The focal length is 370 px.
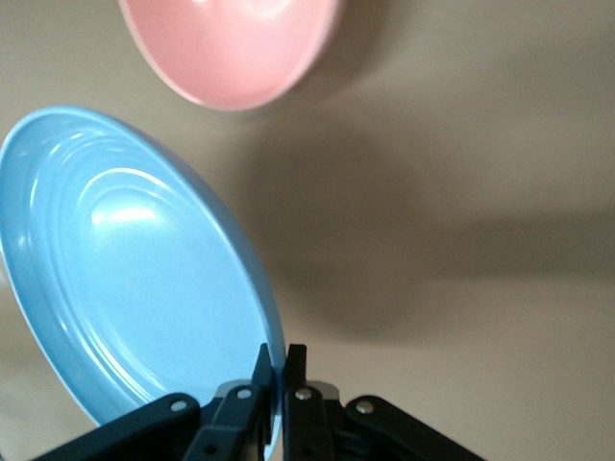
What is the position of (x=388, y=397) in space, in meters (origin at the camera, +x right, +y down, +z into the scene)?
(0.067, 0.141, 0.316)

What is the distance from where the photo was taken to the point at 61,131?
0.538ft

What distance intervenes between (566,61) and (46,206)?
268mm

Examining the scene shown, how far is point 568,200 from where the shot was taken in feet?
0.658

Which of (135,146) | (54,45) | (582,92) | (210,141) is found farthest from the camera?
(54,45)

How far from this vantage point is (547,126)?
191mm

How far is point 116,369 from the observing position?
0.223 m

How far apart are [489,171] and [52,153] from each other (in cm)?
22.7

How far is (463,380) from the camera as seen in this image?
279 millimetres

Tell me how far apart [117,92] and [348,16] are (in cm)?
20.5

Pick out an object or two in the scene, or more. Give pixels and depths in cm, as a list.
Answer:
- blue plate (135, 279): 18.9 cm

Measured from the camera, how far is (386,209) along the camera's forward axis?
248 mm

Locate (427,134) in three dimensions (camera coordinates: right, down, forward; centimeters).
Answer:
(6.9, -5.7, 21.7)

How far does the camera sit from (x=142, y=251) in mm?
178

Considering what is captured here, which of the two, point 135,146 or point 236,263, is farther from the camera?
point 135,146

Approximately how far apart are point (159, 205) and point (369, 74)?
0.460 feet

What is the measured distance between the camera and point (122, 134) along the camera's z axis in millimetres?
146

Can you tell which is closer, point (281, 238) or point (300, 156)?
point (300, 156)
